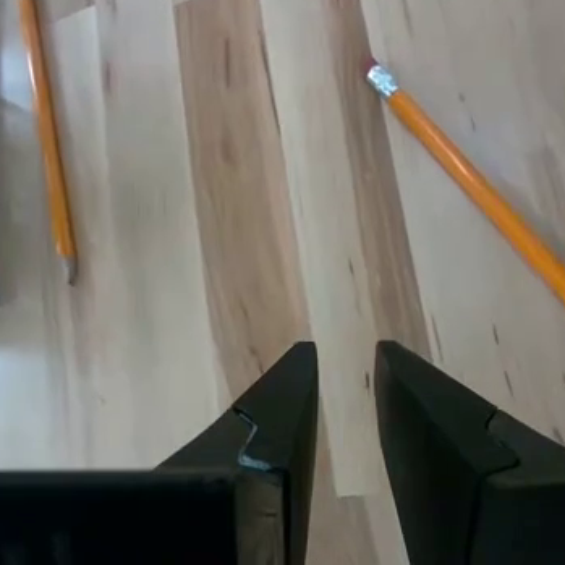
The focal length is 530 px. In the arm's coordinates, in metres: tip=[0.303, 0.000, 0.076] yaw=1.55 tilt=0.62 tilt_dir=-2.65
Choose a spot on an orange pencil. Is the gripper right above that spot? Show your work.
Orange pencil: pixel (468, 177)
Where the gripper would land: (417, 371)
Gap right in the image ≈ 0.023 m
Gap up in the image ≈ 0.070 m
Image right, in the arm's axes = (cos(yaw), sin(yaw)) = (cos(1.55), sin(1.55)) = (0.021, 1.000)
Image up, in the arm's axes = (-sin(yaw), cos(yaw)) = (-1.000, 0.021)
Move = gap right × image right + gap up × image up = 0.023 × (0.021, 1.000) + 0.070 × (-1.000, 0.021) = (-0.070, 0.024) m
New position = tip + move = (0.303, 0.000) + (-0.070, 0.024) = (0.233, 0.024) m
Length of the move = √((-0.070)² + 0.024²) = 0.074 m
Lined up (within 0.02 m)? 0.074 ≥ 0.02, so no
